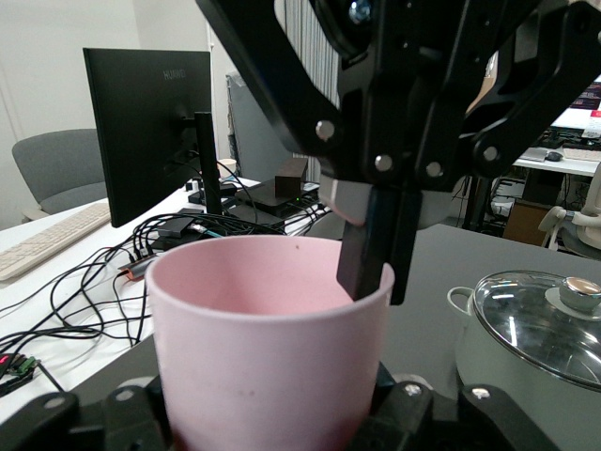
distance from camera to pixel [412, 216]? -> Depth: 11.6 cm.
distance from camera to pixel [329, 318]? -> Depth: 7.9 cm.
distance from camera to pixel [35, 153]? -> Depth: 149.5 cm.
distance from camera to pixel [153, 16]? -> Depth: 216.5 cm.
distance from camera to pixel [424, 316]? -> Depth: 70.2 cm.
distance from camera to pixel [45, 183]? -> Depth: 152.5 cm.
